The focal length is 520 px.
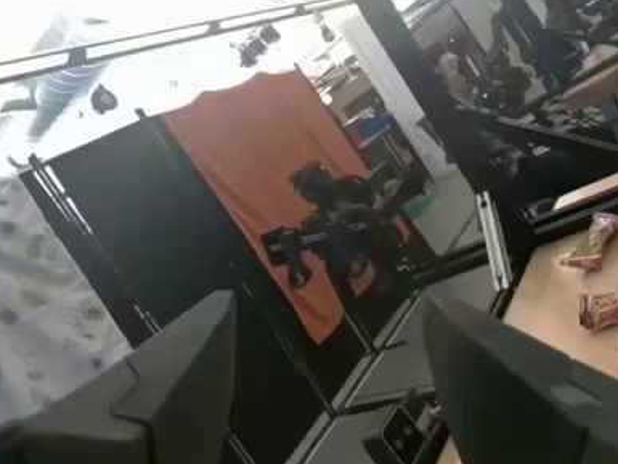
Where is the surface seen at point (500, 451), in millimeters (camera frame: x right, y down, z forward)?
(30, 35, 83)

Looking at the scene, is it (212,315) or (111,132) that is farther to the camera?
(111,132)

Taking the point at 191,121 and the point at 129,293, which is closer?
the point at 129,293

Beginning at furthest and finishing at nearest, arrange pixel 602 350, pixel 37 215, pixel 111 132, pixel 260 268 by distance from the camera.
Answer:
1. pixel 260 268
2. pixel 111 132
3. pixel 37 215
4. pixel 602 350

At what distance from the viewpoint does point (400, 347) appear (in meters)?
3.19

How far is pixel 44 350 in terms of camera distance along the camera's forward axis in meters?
1.96

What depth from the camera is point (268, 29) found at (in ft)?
11.62

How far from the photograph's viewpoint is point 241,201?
2.76 m

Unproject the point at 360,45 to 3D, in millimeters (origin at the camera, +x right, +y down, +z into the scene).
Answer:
(361, -1323, 3704)

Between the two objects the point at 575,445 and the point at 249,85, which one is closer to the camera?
the point at 575,445

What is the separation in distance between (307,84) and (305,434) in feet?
6.97

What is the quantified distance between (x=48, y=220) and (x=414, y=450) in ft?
6.96

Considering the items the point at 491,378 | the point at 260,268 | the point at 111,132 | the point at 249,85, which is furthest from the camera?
the point at 249,85

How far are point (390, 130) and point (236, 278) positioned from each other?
5.050ft

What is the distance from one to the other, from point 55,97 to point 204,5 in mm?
1147

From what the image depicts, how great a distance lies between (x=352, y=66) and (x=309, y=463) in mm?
2556

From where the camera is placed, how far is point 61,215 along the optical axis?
2.23 metres

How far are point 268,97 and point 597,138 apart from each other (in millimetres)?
2600

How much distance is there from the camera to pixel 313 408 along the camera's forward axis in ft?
9.00

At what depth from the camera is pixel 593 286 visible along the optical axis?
570mm

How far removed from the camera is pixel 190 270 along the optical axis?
2.51 meters

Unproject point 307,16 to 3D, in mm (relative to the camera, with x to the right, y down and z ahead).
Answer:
(-15, -1563, 3771)

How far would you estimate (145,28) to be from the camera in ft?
9.81
